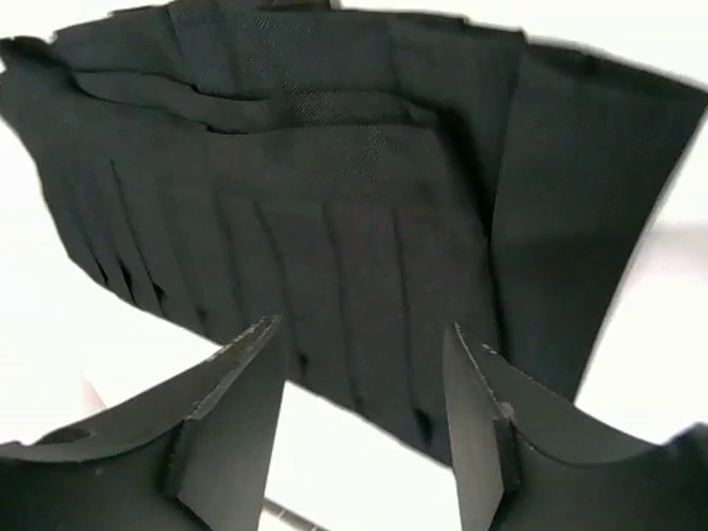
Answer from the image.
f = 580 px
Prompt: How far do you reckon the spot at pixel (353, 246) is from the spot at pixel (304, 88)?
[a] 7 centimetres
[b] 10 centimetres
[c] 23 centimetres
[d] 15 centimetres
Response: a

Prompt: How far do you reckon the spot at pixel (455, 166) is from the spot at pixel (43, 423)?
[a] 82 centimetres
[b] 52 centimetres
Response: a

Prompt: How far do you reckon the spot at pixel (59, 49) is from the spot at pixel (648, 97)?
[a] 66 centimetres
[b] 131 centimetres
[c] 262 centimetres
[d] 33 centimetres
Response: d

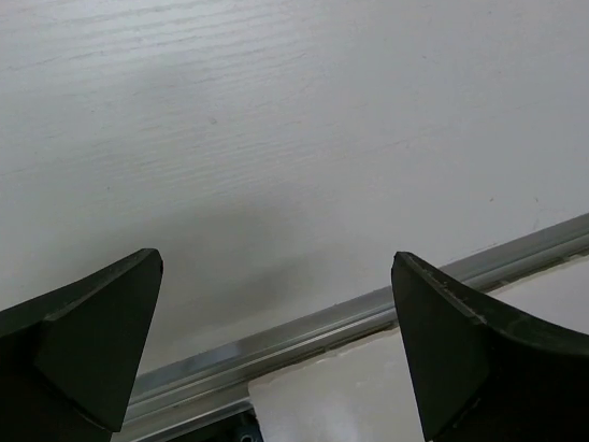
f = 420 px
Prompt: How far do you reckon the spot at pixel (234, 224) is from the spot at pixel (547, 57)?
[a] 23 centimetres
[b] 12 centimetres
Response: a

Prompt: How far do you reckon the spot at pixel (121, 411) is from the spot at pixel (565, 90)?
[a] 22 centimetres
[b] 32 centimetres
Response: b

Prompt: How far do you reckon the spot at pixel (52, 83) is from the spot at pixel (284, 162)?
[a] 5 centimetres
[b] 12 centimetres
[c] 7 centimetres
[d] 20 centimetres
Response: b

